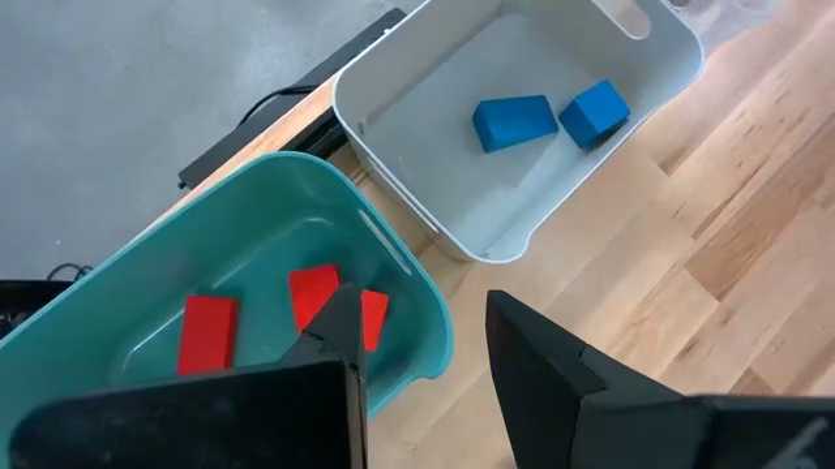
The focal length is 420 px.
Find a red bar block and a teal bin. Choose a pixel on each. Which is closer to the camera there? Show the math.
Red bar block: pixel (375, 300), depth ≈ 22.7 cm
Teal bin: pixel (285, 219), depth ≈ 28.1 cm
Depths: 22.7 < 28.1
Closer to the camera: red bar block
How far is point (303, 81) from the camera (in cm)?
68.3
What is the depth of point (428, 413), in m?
0.28
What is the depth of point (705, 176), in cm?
32.1
